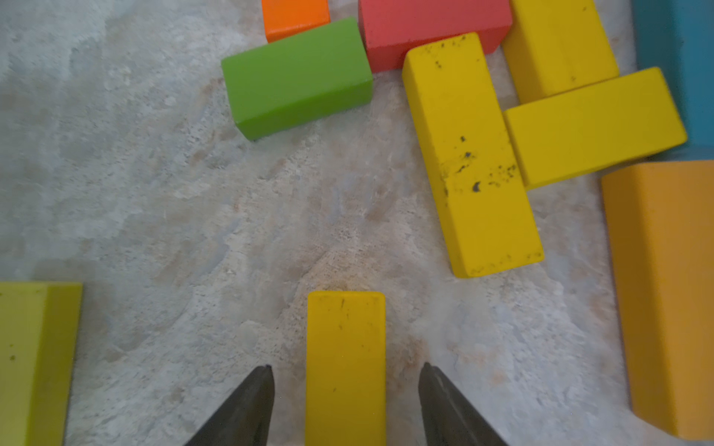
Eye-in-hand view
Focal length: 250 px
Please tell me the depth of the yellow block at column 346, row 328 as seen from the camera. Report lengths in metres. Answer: Somewhere near 0.090 m.
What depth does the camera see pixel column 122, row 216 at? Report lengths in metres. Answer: 0.111 m.
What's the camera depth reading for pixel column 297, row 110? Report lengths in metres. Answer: Approximately 0.103 m.
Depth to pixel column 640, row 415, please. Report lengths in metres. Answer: 0.090 m from the camera.
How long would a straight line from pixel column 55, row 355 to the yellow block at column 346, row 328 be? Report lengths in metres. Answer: It comes to 0.120 m.
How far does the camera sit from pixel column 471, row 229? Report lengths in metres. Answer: It's roughly 0.092 m from the lens.
